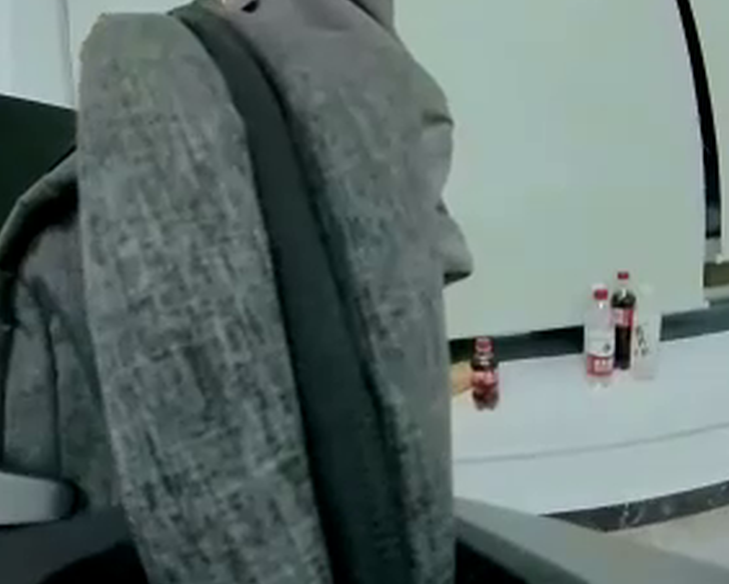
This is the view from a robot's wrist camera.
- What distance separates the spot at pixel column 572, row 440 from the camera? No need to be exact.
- 80 centimetres
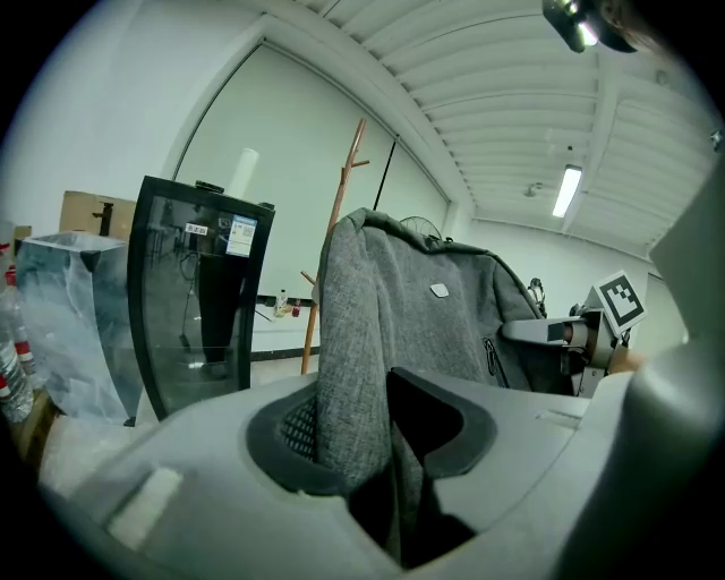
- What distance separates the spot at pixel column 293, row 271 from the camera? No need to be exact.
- 140 centimetres
